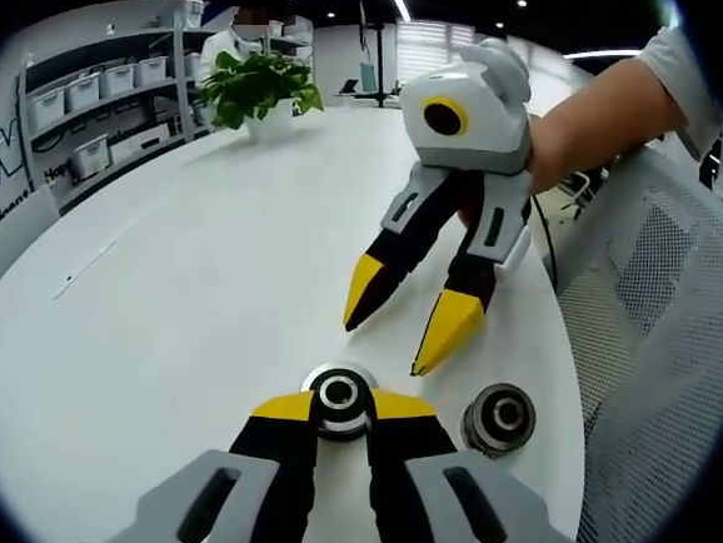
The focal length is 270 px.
(1) Camera-to-point x=563, y=355 range?
Solution: 155 mm.
(2) Along the viewing direction, how far away is the metal wheel near x=338, y=395?
Solution: 122 mm.
(3) Let me know the depth of point x=182, y=93.
Solution: 1493 mm.
(4) Say the depth of point x=482, y=292.
Solution: 122 mm.
(5) Please determine whether point x=519, y=411 is closer to the camera than point x=270, y=374.
Solution: Yes.
(6) Work out how far point x=395, y=179 is from the camera's viewpoint.
Solution: 407 mm.
